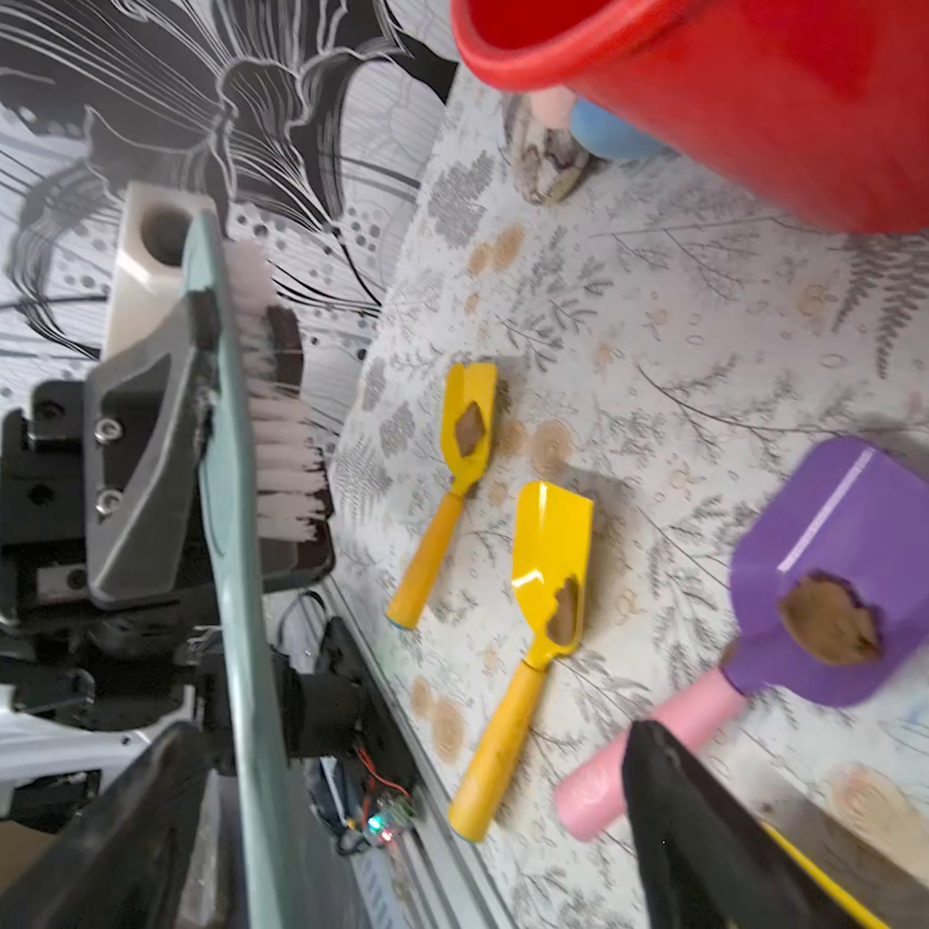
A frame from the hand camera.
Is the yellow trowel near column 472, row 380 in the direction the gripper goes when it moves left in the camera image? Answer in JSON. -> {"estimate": "no"}
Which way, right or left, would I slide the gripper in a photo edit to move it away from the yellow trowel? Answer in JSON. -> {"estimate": "left"}
